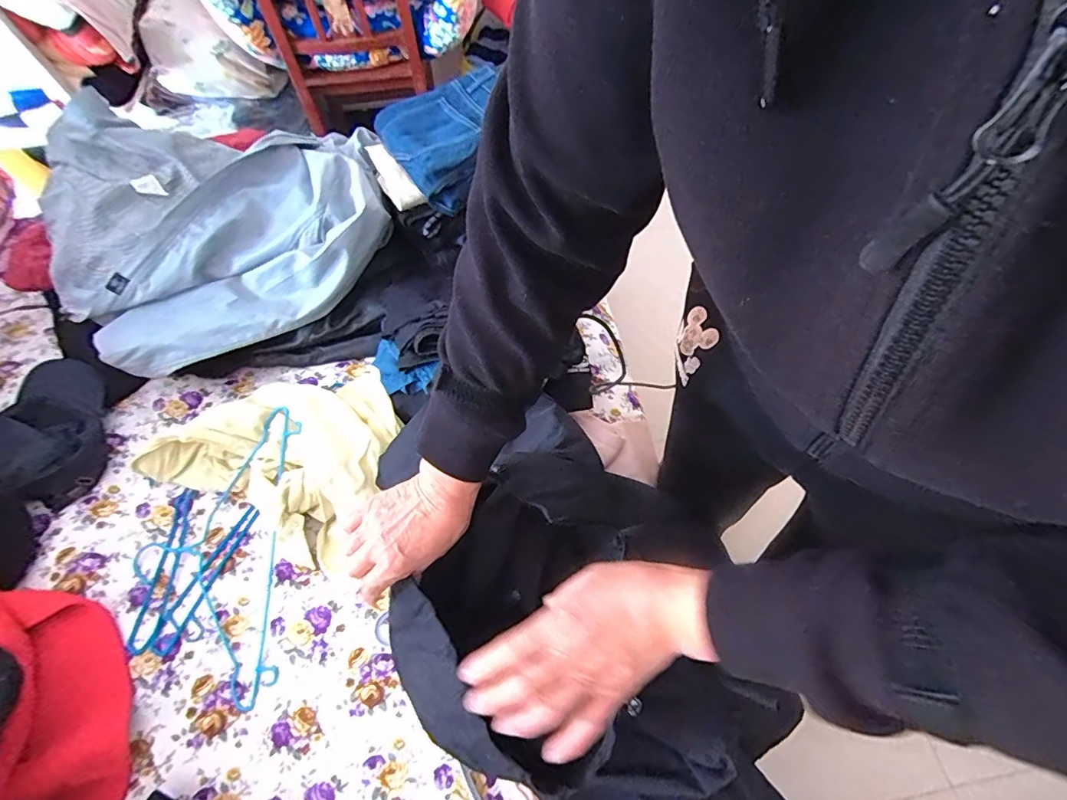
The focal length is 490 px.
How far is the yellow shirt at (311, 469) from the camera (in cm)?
77.2
